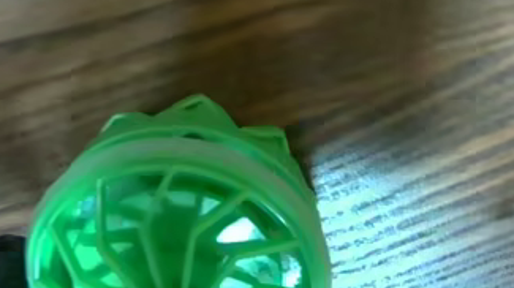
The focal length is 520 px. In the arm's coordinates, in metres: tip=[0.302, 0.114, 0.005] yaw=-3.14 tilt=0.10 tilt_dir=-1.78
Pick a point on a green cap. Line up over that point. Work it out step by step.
Green cap: at (181, 257)
Where the gripper would land: (268, 267)
Gap right in the picture ~ -0.014 m
Gap up in the picture ~ 0.013 m
Picture right, in the arm's axes = (cos(yaw), sin(yaw)) = (cos(-3.14), sin(-3.14)) = (-1.000, -0.002)
Picture up, in the arm's axes = (-sin(yaw), cos(yaw)) = (0.002, -1.000)
Move = gap right * picture right + gap up * picture up = -0.014 * (-1.000, -0.002) + 0.013 * (0.002, -1.000) = (0.014, -0.013) m
Goal = tip + move = (0.302, 0.114) + (0.014, -0.013) = (0.316, 0.101) m
Length of the move = sqrt(0.014**2 + (-0.013)**2) = 0.019 m
Lined up before the move (within 0.02 m)? 0.019 < 0.02, so yes
